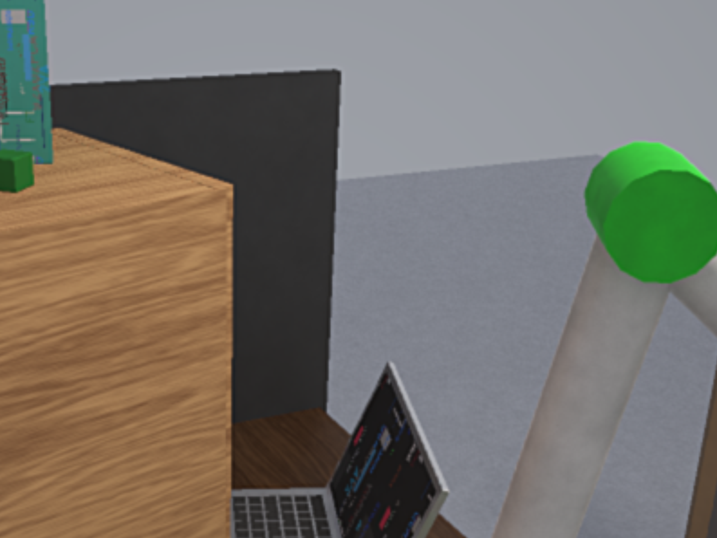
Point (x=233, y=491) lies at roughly 1.4 metres from the camera.
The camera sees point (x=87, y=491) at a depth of 0.8 metres.
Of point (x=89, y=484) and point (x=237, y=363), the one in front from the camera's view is point (x=89, y=484).
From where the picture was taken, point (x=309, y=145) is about 1.5 metres away.
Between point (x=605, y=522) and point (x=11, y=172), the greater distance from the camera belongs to point (x=605, y=522).
